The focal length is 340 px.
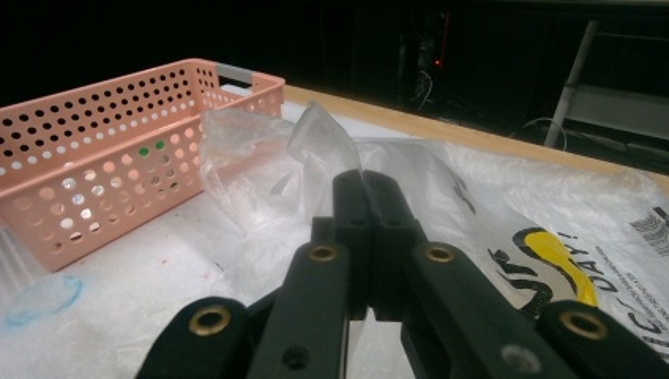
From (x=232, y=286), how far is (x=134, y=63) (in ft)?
3.080

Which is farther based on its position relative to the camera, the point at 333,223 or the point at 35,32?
the point at 35,32

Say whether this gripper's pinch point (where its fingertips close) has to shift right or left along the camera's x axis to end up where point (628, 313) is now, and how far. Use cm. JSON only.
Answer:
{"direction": "right", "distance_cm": 17.1}

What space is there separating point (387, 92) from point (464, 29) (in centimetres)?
48.3

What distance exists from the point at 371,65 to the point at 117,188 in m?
1.432

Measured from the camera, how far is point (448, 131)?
1.522ft

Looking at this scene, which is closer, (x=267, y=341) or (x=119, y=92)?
(x=267, y=341)

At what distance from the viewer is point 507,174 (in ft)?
1.116

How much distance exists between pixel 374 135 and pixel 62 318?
36.6 centimetres

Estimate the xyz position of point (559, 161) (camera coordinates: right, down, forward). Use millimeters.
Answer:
(258, -33, 388)

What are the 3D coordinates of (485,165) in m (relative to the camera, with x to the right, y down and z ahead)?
(0.157, -0.026, 0.352)

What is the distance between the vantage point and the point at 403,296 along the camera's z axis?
7.8 cm

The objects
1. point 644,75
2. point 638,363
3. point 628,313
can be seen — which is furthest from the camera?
point 644,75

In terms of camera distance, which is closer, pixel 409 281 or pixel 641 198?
pixel 409 281

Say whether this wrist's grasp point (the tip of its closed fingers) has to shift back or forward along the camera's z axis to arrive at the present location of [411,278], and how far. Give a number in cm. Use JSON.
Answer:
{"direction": "back", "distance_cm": 4.0}

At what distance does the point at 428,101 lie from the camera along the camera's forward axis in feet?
6.358

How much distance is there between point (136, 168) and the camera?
0.292 metres

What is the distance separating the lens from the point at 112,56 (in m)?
0.886

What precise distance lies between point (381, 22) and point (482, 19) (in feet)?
1.643

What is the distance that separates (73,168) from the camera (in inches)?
10.00

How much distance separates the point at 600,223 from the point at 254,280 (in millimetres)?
275

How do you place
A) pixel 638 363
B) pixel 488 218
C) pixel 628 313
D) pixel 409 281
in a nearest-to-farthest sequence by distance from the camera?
pixel 638 363
pixel 409 281
pixel 628 313
pixel 488 218

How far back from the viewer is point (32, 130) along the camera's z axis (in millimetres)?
391

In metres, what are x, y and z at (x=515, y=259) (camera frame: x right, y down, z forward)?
(0.133, 0.051, 0.249)

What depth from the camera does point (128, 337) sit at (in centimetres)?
22.5

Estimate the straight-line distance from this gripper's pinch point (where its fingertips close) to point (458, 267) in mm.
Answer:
48

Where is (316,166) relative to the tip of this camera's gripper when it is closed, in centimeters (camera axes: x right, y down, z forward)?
(-1.7, -2.0, 5.4)
